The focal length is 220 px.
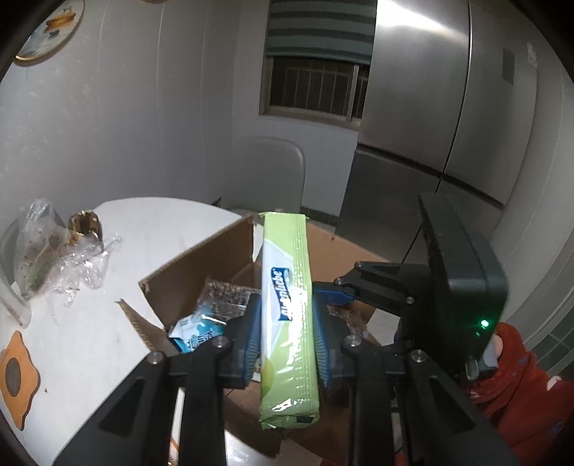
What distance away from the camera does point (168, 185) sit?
1321mm

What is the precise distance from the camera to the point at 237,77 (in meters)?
1.415

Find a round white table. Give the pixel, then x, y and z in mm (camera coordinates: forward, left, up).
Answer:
(150, 229), at (472, 335, 31)

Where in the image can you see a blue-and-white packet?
[196,334]

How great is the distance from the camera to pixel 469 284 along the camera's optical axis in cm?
5.5

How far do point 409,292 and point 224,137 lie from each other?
1920 mm

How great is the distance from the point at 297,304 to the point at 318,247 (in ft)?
0.408

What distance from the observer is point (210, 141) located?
5.131ft

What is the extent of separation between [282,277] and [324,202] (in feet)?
6.179

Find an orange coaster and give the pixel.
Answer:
(15,373)

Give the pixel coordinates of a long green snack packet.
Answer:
(289, 304)

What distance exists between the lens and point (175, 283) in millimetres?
171

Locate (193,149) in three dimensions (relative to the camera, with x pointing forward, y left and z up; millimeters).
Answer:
(1420, 682, 690)

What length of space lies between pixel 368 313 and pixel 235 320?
161 mm

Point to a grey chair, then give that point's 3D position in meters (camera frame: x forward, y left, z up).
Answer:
[267,171], at (1.002, 0.085, 0.336)

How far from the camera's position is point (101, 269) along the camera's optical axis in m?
0.348

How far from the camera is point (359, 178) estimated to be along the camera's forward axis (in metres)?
0.933

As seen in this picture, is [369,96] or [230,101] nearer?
[369,96]

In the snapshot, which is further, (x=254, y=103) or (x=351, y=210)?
(x=254, y=103)

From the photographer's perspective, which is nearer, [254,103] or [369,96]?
[369,96]

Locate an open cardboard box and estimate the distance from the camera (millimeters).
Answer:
(201, 265), 191 millimeters

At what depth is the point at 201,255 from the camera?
0.186 metres

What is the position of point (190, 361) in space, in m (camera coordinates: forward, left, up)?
(0.071, 0.037, -0.047)
